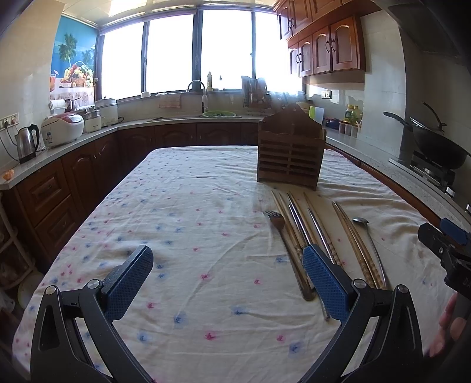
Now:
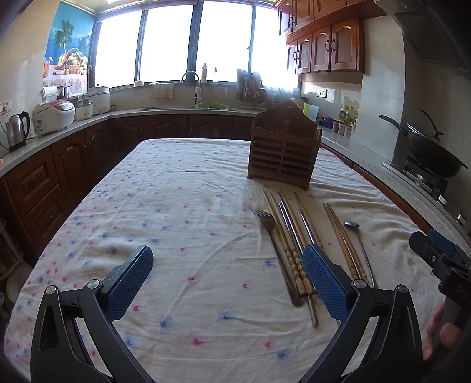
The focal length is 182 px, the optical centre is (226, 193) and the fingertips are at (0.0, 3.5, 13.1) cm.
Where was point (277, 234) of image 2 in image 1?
[287, 233]
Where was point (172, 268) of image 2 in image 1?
[185, 266]
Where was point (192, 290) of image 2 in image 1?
[206, 286]
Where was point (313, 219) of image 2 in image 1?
[322, 217]
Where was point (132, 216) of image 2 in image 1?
[145, 221]
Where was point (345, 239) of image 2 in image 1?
[354, 235]
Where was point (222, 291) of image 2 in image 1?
[234, 287]
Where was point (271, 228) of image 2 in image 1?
[281, 226]
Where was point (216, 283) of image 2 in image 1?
[228, 280]
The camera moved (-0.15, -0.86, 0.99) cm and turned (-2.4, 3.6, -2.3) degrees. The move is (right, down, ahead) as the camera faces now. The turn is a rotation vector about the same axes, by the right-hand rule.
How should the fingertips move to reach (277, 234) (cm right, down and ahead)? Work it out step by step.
Match in image 1: (287, 233)
Lens distortion: small
With the camera's turn undone = (287, 233) rotated by (2.4, -3.6, 2.3) degrees = (273, 227)
Shift in y = 227 - 234 = -7 px, too small to triangulate
Depth by eye: about 24.8 cm
Right of the camera: about 7.3 cm
Down from the camera: about 5.9 cm
Offset = (right, down, depth) - fingertips = (7.3, 5.9, 24.8) - (0.0, 3.5, 13.1) = (7.3, 2.4, 11.7) cm
Between the fingers? no
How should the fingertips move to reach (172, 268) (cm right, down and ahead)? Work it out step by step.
Match in image 1: (185, 266)
Lens distortion: too large to triangulate
Depth by eye: about 18.4 cm
Right of the camera: about -6.0 cm
Down from the camera: about 8.3 cm
Offset = (right, down, depth) - fingertips = (-6.0, 8.3, 18.4) - (0.0, 3.5, 13.1) = (-6.0, 4.8, 5.3) cm
Between the fingers? no
